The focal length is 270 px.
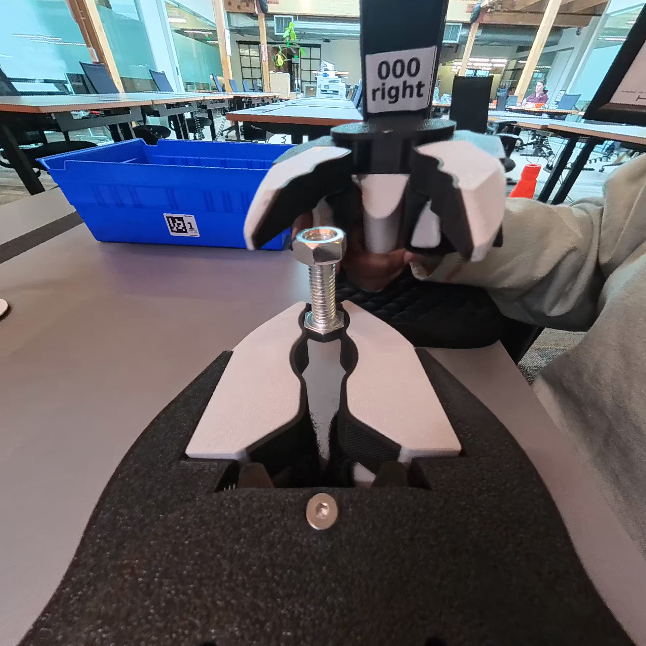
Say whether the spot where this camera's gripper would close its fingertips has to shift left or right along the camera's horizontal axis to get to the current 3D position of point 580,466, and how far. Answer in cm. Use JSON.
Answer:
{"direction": "right", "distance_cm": 15.8}

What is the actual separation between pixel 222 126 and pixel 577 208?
5.719 m

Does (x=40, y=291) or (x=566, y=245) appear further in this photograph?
(x=40, y=291)

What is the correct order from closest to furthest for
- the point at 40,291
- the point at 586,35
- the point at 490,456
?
the point at 490,456 < the point at 40,291 < the point at 586,35

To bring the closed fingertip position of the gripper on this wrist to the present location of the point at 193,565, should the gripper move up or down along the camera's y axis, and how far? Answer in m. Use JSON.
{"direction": "down", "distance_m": 0.048}

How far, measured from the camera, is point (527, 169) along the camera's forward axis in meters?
0.883

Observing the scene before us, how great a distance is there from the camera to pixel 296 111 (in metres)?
1.722

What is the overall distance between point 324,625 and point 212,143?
58.8cm

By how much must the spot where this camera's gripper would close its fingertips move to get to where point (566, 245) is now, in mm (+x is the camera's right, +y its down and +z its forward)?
(210, -58, 89)

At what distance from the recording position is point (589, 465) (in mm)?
175

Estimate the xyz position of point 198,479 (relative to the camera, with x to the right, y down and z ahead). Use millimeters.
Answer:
(-27, 34, 59)

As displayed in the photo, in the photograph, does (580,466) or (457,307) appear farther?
(457,307)

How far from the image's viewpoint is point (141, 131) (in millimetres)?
2775

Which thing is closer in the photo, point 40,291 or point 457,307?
point 457,307

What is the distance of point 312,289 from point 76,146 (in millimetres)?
3168

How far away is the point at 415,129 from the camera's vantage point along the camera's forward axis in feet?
0.483

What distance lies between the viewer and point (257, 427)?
0.069 m

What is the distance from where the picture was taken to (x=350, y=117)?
60.50 inches

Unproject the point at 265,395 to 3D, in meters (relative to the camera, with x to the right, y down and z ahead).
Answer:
(-0.017, 0.021, 0.078)

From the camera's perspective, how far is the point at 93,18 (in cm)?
298.7

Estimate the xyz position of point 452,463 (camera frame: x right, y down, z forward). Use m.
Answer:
(0.029, 0.032, 0.061)

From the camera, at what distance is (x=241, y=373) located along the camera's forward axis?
85mm

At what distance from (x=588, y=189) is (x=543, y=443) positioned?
4.853 m

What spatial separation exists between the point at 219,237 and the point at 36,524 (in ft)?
1.050

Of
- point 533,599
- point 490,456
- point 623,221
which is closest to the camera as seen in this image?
point 533,599

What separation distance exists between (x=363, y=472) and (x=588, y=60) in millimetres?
8294

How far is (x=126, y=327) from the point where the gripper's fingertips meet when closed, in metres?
0.212
